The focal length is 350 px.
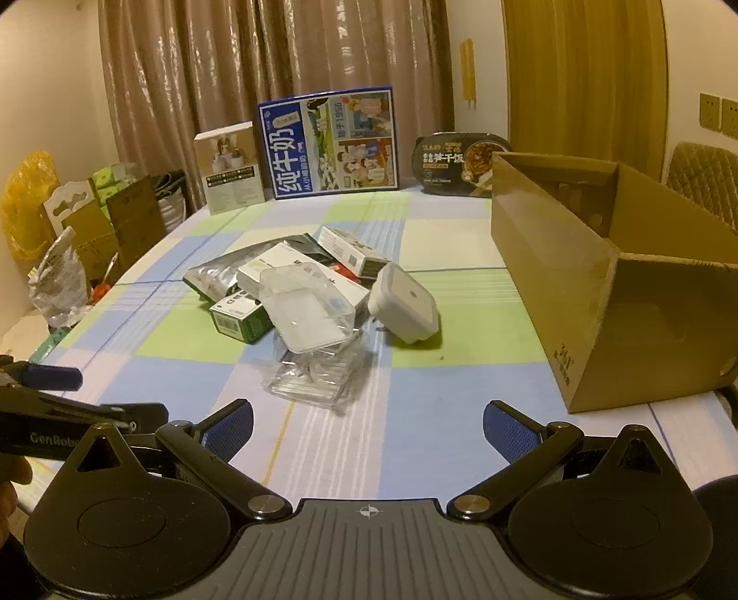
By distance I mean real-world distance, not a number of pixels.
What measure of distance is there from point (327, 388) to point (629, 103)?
38.19 inches

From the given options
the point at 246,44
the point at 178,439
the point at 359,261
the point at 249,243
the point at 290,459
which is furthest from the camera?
the point at 246,44

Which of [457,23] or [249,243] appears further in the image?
[457,23]

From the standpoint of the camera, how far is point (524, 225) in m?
0.323

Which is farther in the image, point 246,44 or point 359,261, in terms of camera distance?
point 246,44

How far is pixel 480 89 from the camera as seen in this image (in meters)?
0.878

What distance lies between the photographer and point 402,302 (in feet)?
0.957

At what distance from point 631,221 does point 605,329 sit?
346mm

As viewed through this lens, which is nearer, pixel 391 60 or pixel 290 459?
pixel 290 459

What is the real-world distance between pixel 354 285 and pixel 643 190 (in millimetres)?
409

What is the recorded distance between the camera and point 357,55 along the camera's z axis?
1.286 meters

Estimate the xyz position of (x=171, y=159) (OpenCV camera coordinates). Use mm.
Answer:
(-1026, -749, 1530)

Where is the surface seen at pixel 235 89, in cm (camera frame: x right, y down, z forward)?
(-61.1, -98.6, 133.6)

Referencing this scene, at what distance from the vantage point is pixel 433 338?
320 mm

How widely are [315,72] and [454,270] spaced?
1.395 metres

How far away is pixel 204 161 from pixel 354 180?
1.066 feet

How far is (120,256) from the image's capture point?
1.031 m

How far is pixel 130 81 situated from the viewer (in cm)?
128.6

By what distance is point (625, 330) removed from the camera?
17.8 cm

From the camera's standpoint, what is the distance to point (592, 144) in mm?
695

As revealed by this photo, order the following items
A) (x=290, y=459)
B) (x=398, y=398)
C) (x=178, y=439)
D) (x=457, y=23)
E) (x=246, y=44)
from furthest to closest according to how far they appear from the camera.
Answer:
(x=246, y=44), (x=457, y=23), (x=398, y=398), (x=290, y=459), (x=178, y=439)

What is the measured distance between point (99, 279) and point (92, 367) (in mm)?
982

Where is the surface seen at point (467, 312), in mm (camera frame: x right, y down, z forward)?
(100, 12, 349)
